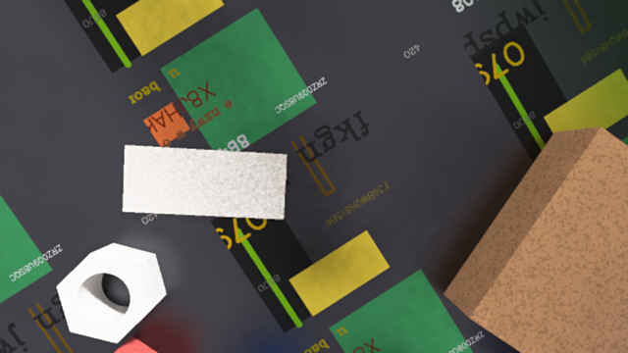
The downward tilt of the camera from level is 87 degrees.
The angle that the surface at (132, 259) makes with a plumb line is 1 degree.
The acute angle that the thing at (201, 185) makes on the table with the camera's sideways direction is 3 degrees.
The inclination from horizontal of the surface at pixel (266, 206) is 0 degrees.
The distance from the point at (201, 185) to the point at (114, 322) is 75 millimeters.
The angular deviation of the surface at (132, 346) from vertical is 0 degrees.
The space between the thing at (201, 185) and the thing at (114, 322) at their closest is 19 millimeters.
